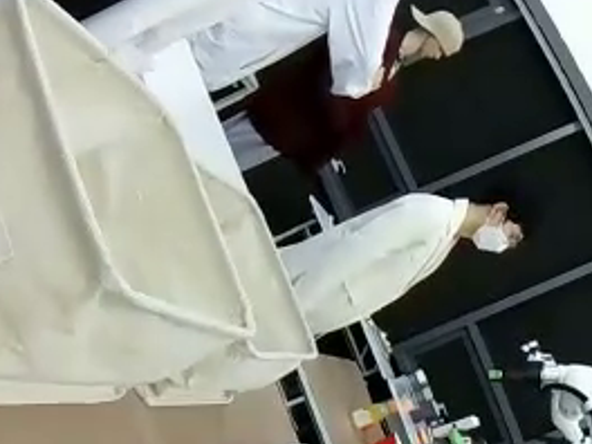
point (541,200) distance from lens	4.49 m
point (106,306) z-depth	0.42 m
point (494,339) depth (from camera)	4.45 m
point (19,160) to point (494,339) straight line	4.28 m
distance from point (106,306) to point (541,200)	4.34 m
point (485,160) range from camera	4.56 m
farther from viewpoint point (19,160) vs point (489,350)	point (489,350)
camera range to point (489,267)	4.51 m
